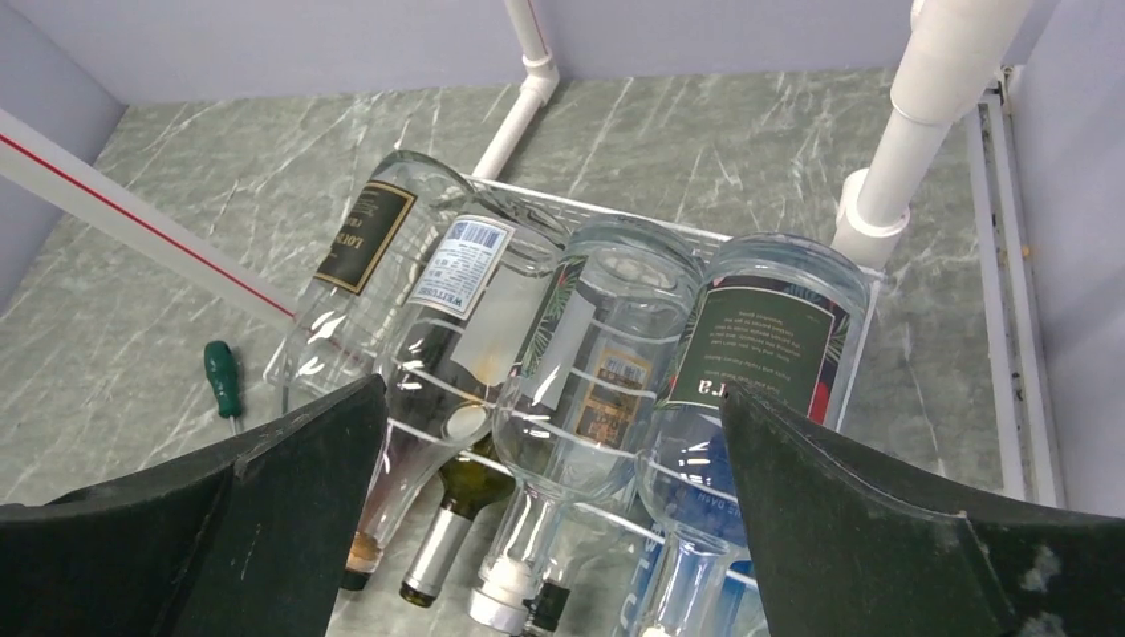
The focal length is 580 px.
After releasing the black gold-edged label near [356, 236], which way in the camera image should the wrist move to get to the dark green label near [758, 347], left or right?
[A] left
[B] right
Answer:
B
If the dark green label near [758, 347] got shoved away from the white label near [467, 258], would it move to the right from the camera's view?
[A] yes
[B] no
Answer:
A
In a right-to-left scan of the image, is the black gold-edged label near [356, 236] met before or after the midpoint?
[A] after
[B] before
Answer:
A
